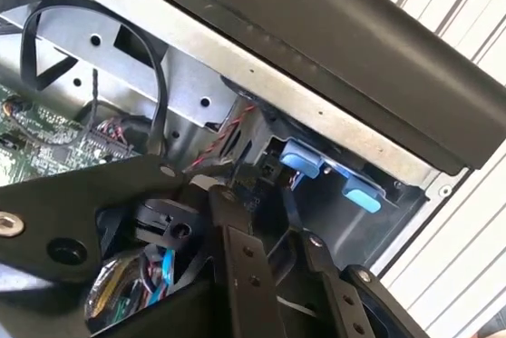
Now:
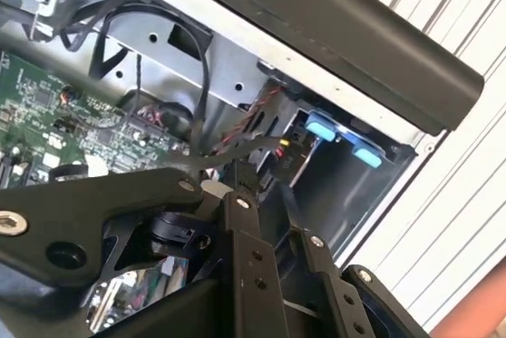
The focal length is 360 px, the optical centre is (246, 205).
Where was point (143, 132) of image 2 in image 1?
[105, 149]
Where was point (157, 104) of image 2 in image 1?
[120, 118]
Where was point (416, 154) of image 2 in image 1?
[427, 199]
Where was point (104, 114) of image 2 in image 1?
[59, 129]
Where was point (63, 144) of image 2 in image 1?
[12, 161]
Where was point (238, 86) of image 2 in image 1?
[205, 101]
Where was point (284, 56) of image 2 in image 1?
[249, 68]
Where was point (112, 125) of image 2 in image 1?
[69, 141]
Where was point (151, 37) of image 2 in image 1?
[93, 39]
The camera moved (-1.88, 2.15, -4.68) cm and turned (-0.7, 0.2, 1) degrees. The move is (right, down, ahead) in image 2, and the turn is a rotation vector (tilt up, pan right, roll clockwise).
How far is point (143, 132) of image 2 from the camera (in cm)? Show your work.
Same point in image 1: (105, 149)
Lens distortion: small
Without the rotation = (105, 149) rotated by (0.7, -0.2, -1) degrees = (102, 147)
Disparity in x = 102 - 143 = -41 px
Pixels from centre = 102 - 246 = -144 px
Depth = (focal length · move right - pixels from centre · move ahead) / disparity = (360 · (-1.88) - (-144) · (-4.68)) / (-41) = (-676.8 - 673.92) / (-41) = -1350.72 / (-41) = 32.9 cm
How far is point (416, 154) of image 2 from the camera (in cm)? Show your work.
Same point in image 1: (427, 199)
Lens distortion: small
Without the rotation = (427, 199) rotated by (0.7, -0.2, -1) degrees = (425, 191)
Disparity in y = 191 - 154 = 37 px
Pixels from centre = 191 - 205 = -14 px
Depth = (focal length · move down - pixels from centre · move ahead) / disparity = (360 · 2.15 - (-14) · (-4.68)) / 37 = (774 - 65.52) / 37 = 708.48 / 37 = 19.1 cm
